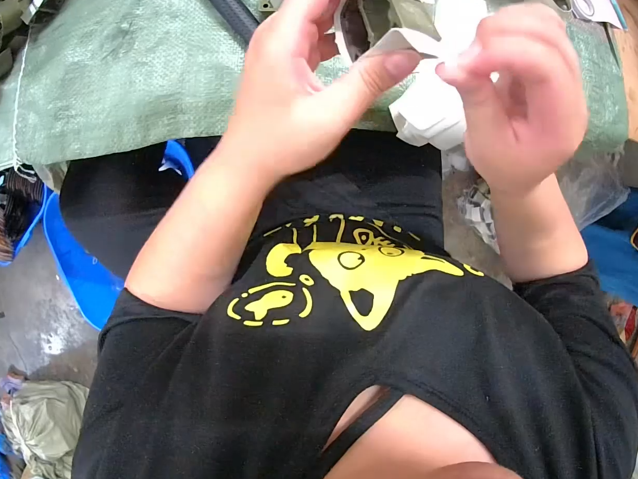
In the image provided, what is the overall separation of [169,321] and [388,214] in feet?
1.001

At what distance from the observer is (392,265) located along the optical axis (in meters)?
0.248

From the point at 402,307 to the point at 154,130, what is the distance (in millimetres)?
269

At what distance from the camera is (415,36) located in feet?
0.369

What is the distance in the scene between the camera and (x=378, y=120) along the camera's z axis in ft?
0.975

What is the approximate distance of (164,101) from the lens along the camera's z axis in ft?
0.829

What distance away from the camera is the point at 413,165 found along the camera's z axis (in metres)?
0.433

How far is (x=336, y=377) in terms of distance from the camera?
0.593ft

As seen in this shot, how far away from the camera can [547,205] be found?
210 mm

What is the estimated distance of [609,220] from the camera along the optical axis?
0.766m

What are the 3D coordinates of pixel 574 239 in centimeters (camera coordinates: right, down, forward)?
(25.6, -0.2, 24.8)

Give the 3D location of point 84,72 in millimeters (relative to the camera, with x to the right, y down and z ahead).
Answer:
(-238, -172, 229)

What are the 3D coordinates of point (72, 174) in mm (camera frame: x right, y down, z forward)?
(-423, -115, 424)

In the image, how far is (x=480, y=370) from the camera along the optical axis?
170 millimetres
